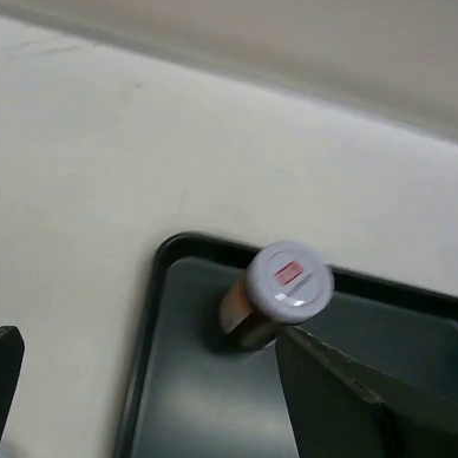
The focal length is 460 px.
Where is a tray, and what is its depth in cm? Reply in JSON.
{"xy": [207, 457], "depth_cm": 37.1}
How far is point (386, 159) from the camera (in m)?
0.525
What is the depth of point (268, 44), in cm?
50.9
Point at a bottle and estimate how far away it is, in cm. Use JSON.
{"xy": [285, 286], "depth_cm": 33.1}
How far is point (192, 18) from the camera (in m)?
0.501
